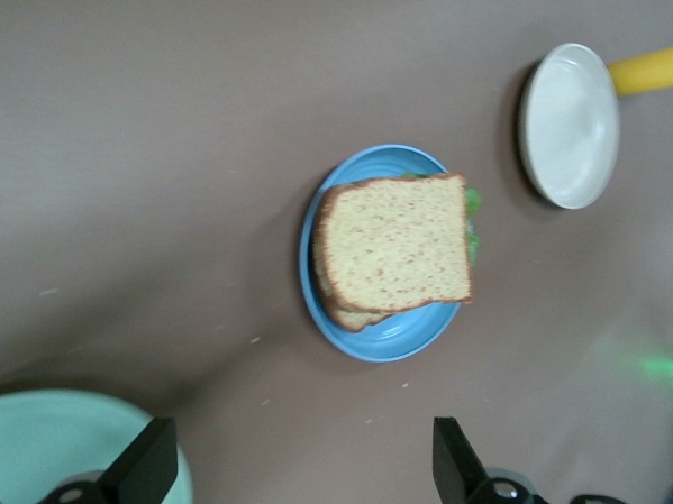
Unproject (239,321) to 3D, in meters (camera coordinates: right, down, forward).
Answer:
(-0.079, 0.057, 0.355)

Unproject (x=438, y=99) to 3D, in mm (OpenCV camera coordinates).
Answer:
(106, -159, 456)

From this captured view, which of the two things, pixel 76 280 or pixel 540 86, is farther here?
pixel 540 86

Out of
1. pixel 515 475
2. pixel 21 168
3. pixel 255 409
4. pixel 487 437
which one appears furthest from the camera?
pixel 515 475

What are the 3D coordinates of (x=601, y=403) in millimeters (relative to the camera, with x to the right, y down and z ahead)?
(425, 244, 690)

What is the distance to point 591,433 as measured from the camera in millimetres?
681

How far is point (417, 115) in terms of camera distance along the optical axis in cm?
44.3

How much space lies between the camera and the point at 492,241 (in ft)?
1.70

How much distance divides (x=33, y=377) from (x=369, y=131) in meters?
0.33

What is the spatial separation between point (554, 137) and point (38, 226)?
55.8 centimetres

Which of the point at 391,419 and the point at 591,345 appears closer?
the point at 391,419

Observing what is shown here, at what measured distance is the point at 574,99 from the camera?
568 millimetres

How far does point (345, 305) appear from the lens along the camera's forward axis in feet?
1.13

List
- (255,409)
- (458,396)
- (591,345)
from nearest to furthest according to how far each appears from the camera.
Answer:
1. (255,409)
2. (458,396)
3. (591,345)

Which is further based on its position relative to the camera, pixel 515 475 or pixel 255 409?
pixel 515 475

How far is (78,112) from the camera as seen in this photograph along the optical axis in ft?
0.94

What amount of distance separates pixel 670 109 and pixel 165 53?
0.81 m

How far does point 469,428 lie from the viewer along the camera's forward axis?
51.8 cm

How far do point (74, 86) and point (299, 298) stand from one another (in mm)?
227

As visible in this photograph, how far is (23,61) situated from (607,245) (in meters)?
0.73

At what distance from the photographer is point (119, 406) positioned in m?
0.29

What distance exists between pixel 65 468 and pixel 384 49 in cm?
42.7

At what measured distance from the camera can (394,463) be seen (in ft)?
1.50
